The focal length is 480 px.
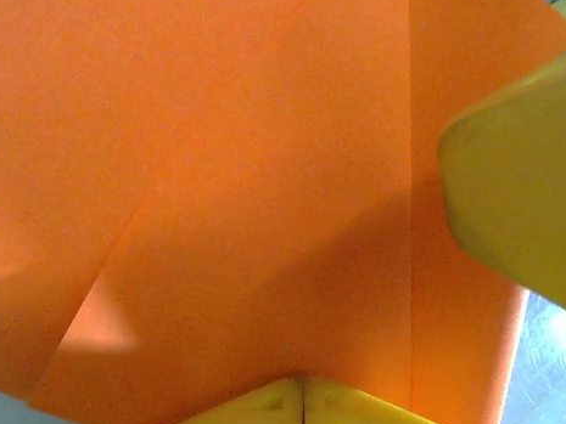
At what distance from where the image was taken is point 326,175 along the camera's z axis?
3.41 inches

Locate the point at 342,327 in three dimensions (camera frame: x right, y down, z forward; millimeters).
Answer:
(11, 22, 91)

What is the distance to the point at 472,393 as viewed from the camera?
96 millimetres

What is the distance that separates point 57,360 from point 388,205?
0.207 ft

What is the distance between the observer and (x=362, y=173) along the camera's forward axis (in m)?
0.090

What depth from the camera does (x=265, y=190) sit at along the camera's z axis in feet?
0.271

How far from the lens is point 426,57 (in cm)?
9.1

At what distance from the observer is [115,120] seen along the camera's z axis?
7.2 centimetres

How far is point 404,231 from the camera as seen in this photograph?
9.4cm

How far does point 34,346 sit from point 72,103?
0.036 meters

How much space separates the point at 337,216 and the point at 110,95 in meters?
0.043

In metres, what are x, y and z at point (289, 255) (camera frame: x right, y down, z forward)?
(0.001, 0.008, 0.086)

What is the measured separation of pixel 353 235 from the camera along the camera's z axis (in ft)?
0.295

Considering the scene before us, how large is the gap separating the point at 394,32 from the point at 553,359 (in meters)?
0.101

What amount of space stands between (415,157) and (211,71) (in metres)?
0.043

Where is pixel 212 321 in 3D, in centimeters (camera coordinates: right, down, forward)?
(-1.2, 1.9, 8.1)

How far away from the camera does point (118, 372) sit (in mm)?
76

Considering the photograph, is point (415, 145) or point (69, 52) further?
point (415, 145)
